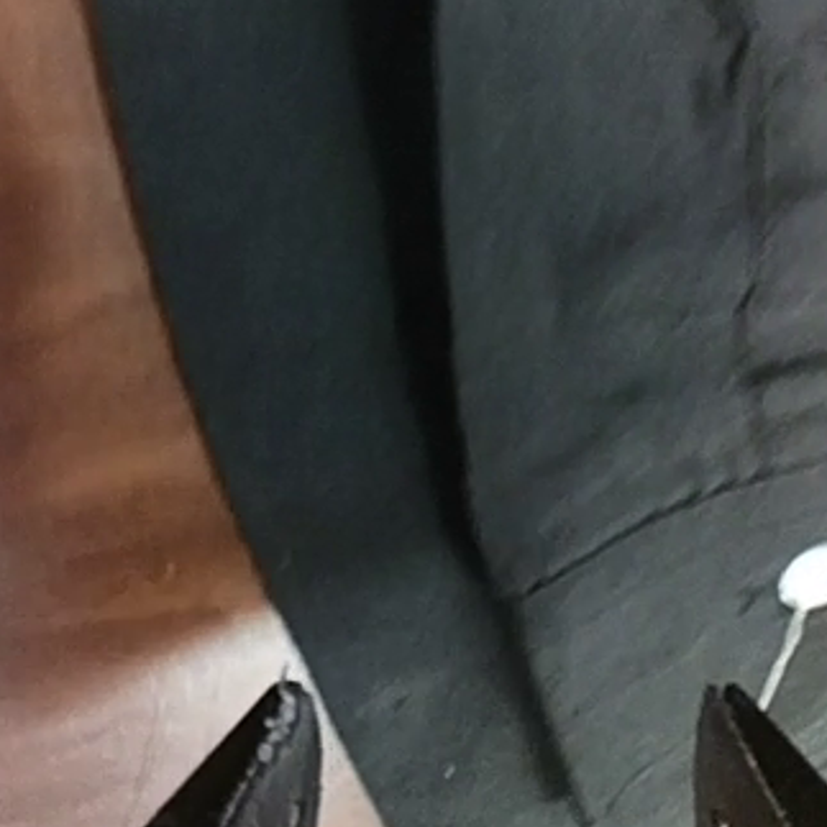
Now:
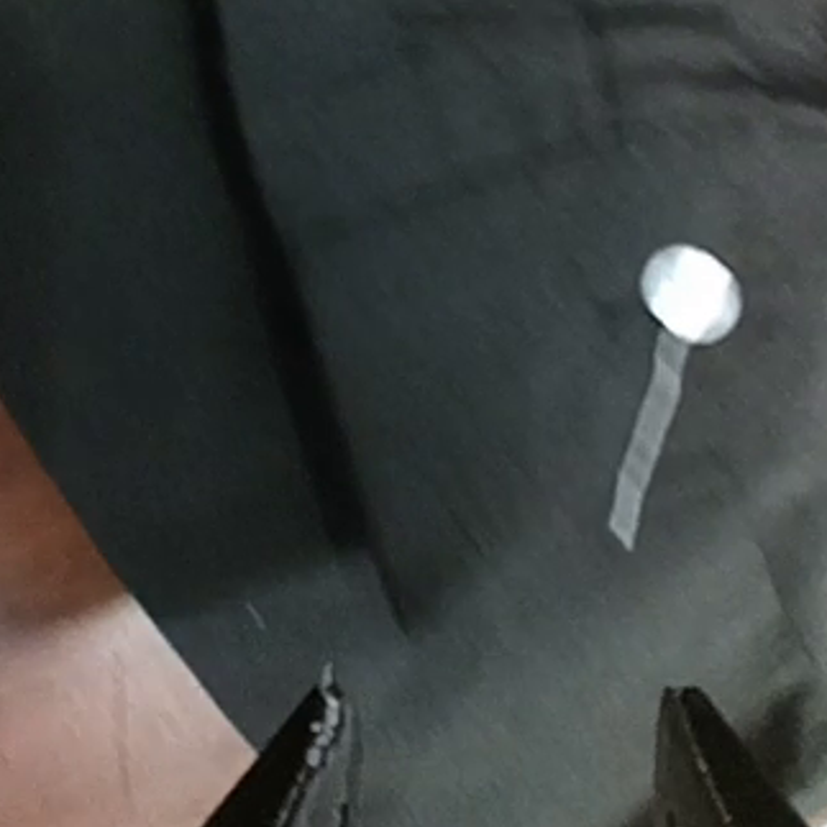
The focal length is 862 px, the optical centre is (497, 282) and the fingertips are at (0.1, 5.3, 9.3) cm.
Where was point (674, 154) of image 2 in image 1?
[815, 479]
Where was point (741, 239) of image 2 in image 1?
out of view
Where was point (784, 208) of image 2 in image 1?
out of view
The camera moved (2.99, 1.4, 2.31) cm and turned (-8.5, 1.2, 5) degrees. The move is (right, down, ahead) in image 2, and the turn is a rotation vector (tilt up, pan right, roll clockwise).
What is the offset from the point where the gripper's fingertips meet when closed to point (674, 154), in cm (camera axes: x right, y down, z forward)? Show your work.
Same point in image 1: (815, 479)
Lens distortion: too large to triangulate
Depth by eye: about 12.2 cm
Right of the camera = (x - centre x) * depth / focal length = (674 - 497) * 12.2 / 862 = 2.5 cm
Down from the camera = (y - centre y) * depth / focal length = (154 - 282) * 12.2 / 862 = -1.8 cm
From the fingertips = (right, down, depth) - fingertips = (2.5, -1.8, 12.2) - (0.1, 5.3, 9.3) = (2.4, -7.1, 2.9) cm
Between the fingers? no
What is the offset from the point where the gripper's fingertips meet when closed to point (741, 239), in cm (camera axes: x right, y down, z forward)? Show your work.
Same point in image 1: out of view, so can't triangulate
Depth by eye: about 13.2 cm
Right of the camera = (x - centre x) * depth / focal length = (741 - 497) * 13.2 / 862 = 3.7 cm
Down from the camera = (y - centre y) * depth / focal length = (239 - 282) * 13.2 / 862 = -0.7 cm
From the fingertips = (right, down, depth) - fingertips = (3.7, -0.7, 13.2) - (0.1, 5.3, 9.3) = (3.6, -6.0, 3.9) cm
Between the fingers? no
